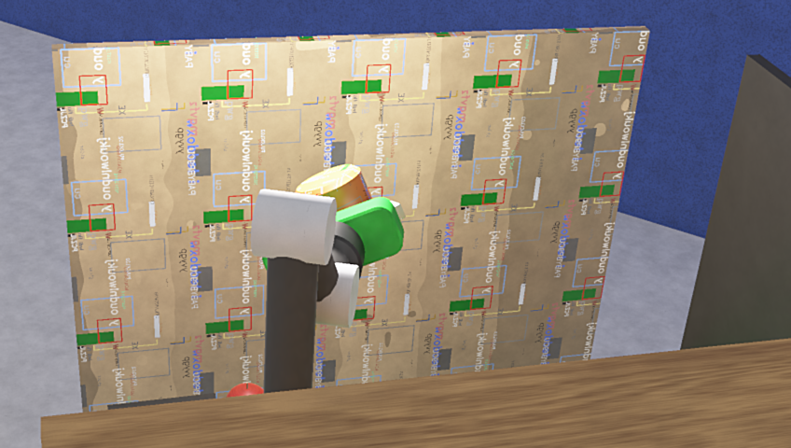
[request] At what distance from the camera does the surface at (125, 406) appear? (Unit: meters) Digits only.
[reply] 1.59
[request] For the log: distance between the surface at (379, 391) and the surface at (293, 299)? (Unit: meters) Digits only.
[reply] 0.29
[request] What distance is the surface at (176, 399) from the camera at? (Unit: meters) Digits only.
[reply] 1.60
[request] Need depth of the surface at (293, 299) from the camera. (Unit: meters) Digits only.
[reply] 1.09
